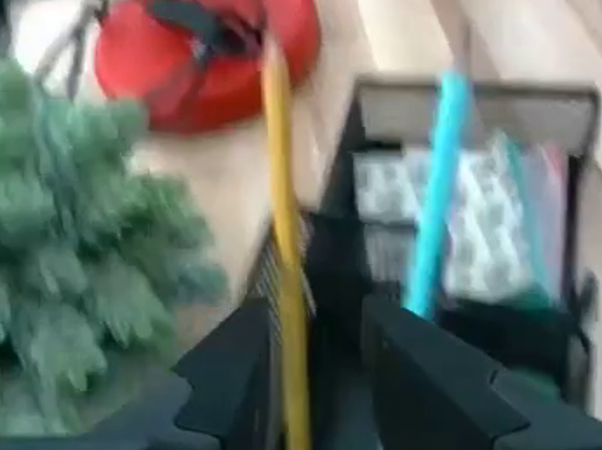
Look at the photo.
Q: If I push the white dotted cube seen at <481, 218> from its right side, will it move toward the centre or away from the centre of the photo?
A: toward the centre
Q: Would turning the camera right reduce the error in centring the teal pen seen at <432, 190>?
A: yes
